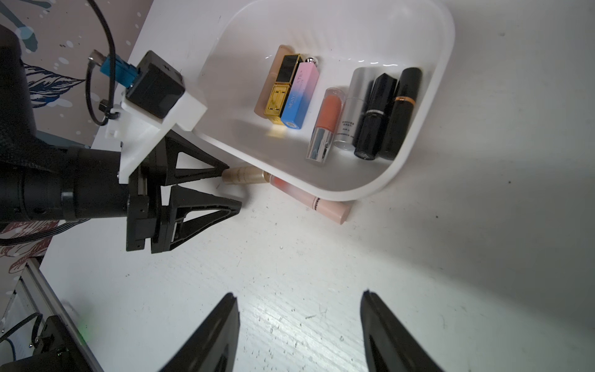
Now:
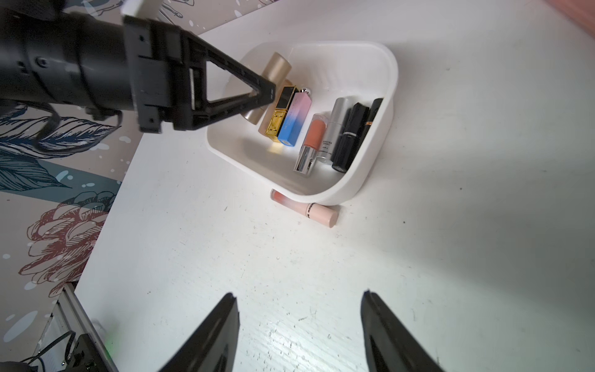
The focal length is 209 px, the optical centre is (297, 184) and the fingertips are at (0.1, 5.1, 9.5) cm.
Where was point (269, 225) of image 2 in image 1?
[271, 210]
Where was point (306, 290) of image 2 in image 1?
[316, 286]
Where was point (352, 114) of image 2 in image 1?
[376, 88]
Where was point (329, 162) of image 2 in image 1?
[350, 147]
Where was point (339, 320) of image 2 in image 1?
[354, 321]
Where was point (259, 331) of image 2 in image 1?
[258, 326]
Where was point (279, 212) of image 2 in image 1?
[283, 196]
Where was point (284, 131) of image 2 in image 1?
[289, 111]
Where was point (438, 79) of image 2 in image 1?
[486, 47]
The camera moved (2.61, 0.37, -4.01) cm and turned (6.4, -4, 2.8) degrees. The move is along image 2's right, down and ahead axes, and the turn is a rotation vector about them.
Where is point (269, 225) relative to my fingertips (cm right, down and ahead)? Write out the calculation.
Match in image 1: (271, 210)
Lens distortion: small
Corrected for the turn = (271, 210) rotated by (-6.4, 4, -2.8) degrees = (287, 235)
Shift in x = 287 - 269 = 18 px
Pixels from centre = 287 - 297 = -10 px
Depth = (focal length · move right - pixels from centre · move ahead) / shift = (209 · 2.61 - (-10) · (-4.01)) / 18 = (545.49 - 40.1) / 18 = 505.39 / 18 = 28.1 cm
Right of the camera ≈ -3.7 cm
Down from the camera ≈ 5.2 cm
From the fingertips = (right, down, depth) - fingertips = (-3.7, 5.2, 28.1) - (0.1, 5.1, 9.5) = (-3.8, 0.1, 18.6) cm
Between the fingers? no
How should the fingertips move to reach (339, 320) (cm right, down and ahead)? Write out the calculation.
Match in image 1: (354, 321)
Lens distortion: small
Corrected for the turn = (354, 321) rotated by (-6.4, 4, -2.8) degrees = (384, 357)
Shift in x = 384 - 339 = 45 px
Pixels from centre = 384 - 297 = 87 px
Depth = (focal length · move right - pixels from centre · move ahead) / shift = (209 · 2.61 - 87 · (-4.01)) / 45 = (545.49 - (-348.87)) / 45 = 894.36 / 45 = 19.9 cm
Right of the camera ≈ 4.0 cm
Down from the camera ≈ 12.1 cm
From the fingertips = (right, down, depth) - fingertips = (4.0, 12.1, 19.9) - (0.1, 5.1, 9.5) = (3.9, 7.0, 10.4) cm
Between the fingers? no
